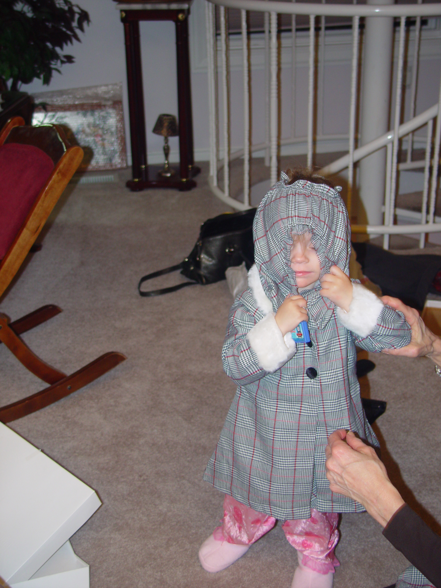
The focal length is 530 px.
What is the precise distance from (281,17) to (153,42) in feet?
3.02

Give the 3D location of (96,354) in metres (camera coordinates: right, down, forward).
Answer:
(-0.47, 0.23, 1.98)

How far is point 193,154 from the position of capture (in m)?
3.88

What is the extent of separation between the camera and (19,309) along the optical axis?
227 centimetres

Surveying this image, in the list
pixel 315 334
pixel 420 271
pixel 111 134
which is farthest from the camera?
pixel 111 134

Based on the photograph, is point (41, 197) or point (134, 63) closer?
point (41, 197)

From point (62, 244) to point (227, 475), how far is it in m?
2.00

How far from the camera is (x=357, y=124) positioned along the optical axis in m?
4.19

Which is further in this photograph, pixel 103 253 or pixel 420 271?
pixel 103 253

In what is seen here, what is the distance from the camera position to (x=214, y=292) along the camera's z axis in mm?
2361

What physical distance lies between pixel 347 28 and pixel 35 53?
211cm

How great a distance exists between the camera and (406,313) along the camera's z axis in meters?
1.12

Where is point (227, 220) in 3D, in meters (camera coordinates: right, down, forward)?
(0.03, -0.34, 2.40)

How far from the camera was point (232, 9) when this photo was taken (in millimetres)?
3445

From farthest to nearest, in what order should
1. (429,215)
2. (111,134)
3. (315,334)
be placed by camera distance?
(111,134) > (429,215) > (315,334)

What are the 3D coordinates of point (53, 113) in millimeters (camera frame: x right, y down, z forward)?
(-1155, -1245, 3633)

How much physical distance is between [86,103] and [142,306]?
81.3 inches

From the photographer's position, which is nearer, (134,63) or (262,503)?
(262,503)

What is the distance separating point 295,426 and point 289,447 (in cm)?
5

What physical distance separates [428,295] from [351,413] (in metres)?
1.17

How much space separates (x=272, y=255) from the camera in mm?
1005

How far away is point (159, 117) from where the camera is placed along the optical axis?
346 centimetres

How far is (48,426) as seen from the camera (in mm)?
1648
